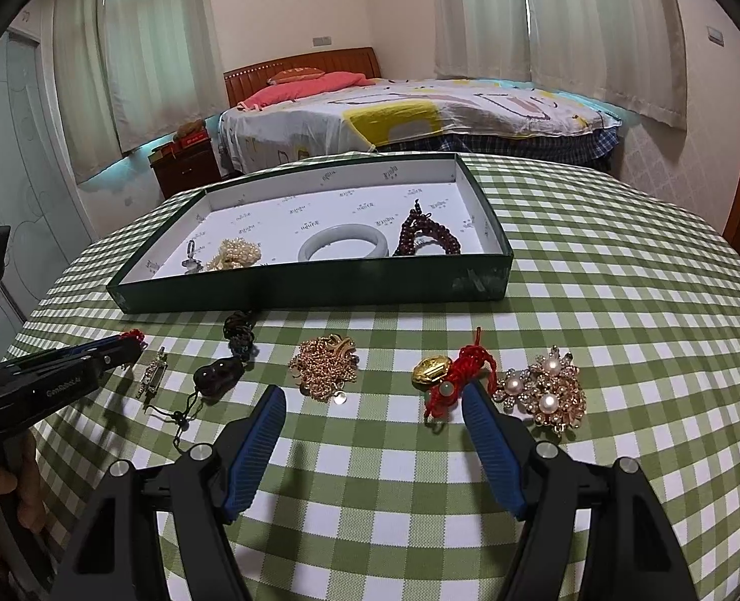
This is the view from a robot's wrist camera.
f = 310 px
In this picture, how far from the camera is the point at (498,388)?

13.6 centimetres

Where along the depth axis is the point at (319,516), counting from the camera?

10.3 centimetres

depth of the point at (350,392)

14.9 centimetres

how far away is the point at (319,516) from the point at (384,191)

30.8 centimetres

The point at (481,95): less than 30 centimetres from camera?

No

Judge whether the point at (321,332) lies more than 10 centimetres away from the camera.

Yes

